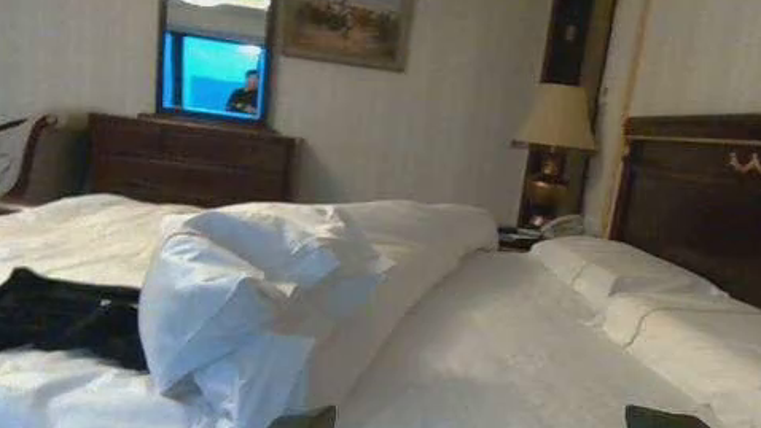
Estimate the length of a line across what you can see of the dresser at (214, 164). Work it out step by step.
Physical size ~ 111.4 cm
Endpoints: (90, 152), (292, 172)
Size in the image = sqrt((292 - 90)**2 + (172 - 152)**2) = 203 px
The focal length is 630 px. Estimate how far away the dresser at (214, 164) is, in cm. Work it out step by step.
Depth = focal length * physical size / size in the image = 630 * 111.4 / 203 = 345.7 cm
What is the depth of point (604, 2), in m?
3.189
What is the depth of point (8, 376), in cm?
83.8
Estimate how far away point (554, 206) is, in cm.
312.7
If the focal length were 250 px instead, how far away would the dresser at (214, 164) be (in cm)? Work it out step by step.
Depth = focal length * physical size / size in the image = 250 * 111.4 / 203 = 137.2 cm
